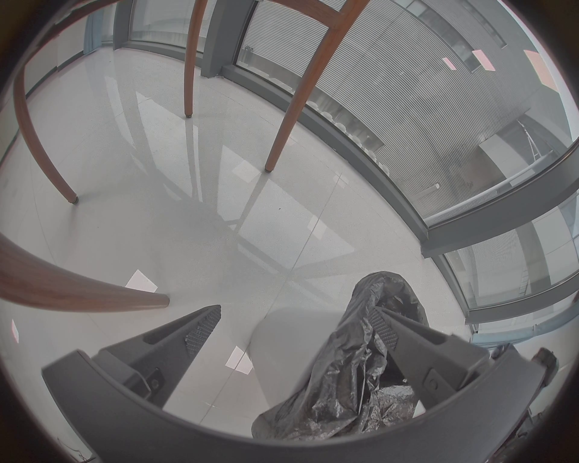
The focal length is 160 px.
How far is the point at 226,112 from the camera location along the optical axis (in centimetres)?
46.2

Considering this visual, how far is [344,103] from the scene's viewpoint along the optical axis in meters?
0.535

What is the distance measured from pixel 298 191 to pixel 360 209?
0.278 meters

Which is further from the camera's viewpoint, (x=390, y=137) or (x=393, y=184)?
(x=393, y=184)

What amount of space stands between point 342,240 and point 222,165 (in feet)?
1.384

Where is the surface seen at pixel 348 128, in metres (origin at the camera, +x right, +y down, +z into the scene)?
(0.270, -0.479, 0.615)

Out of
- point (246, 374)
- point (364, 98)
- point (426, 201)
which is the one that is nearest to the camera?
point (246, 374)

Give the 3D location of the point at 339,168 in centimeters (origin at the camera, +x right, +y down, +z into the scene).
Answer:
(20.7, -26.5, 61.2)

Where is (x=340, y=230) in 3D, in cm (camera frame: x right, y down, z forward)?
(16.5, -0.7, 49.5)

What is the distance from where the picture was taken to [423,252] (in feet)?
2.344

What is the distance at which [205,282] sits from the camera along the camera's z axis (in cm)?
29.0

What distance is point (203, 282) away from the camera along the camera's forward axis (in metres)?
0.288

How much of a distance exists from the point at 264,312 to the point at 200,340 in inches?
10.87

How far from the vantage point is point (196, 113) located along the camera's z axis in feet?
1.330

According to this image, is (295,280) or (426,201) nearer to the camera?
(295,280)

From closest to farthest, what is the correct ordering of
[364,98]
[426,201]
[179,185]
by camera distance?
1. [179,185]
2. [364,98]
3. [426,201]

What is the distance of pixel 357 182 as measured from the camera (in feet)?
2.097

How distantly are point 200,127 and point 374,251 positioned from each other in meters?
0.732

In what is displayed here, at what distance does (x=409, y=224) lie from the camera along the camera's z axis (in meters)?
0.728

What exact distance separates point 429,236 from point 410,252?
224 mm

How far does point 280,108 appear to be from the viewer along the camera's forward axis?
1.947ft

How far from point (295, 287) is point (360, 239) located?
299mm

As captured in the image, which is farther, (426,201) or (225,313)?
(426,201)
